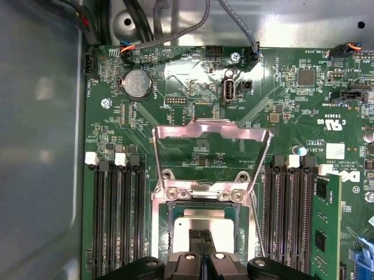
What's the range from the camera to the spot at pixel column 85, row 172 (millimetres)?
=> Roughly 170 millimetres from the viewpoint.
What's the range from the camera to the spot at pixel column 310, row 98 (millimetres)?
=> Roughly 167 millimetres from the viewpoint.
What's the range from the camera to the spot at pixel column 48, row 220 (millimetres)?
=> Roughly 137 millimetres from the viewpoint.
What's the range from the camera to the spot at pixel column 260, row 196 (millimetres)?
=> Roughly 166 millimetres from the viewpoint.
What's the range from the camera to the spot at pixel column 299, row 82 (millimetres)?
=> Roughly 167 millimetres from the viewpoint.
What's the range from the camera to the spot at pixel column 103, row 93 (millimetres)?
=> Roughly 172 millimetres from the viewpoint.
